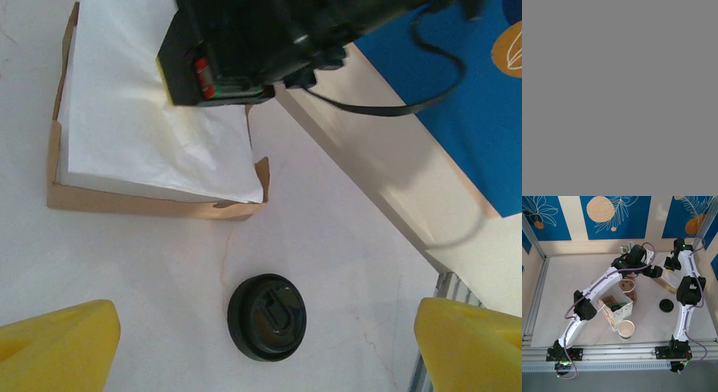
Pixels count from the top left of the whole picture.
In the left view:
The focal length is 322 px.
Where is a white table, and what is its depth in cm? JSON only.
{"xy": [343, 246], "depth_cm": 45.3}
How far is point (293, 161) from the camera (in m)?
0.47
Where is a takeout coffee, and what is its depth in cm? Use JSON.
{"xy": [266, 317], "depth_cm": 32.6}
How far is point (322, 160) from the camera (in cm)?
49.8
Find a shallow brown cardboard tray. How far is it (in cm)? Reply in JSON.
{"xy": [123, 200], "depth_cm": 28.6}
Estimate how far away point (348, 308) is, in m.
0.42
